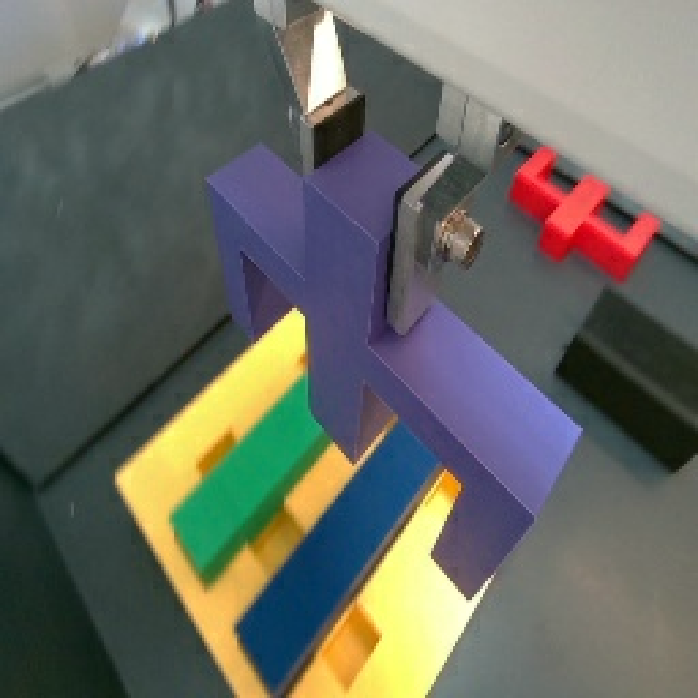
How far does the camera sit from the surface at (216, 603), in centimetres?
27.7 centimetres
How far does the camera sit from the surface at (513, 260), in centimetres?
50.5 centimetres
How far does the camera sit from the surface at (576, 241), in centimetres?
51.0 centimetres
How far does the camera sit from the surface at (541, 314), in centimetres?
46.6 centimetres
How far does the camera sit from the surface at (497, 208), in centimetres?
54.8 centimetres
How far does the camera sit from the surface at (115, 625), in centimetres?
31.9 centimetres
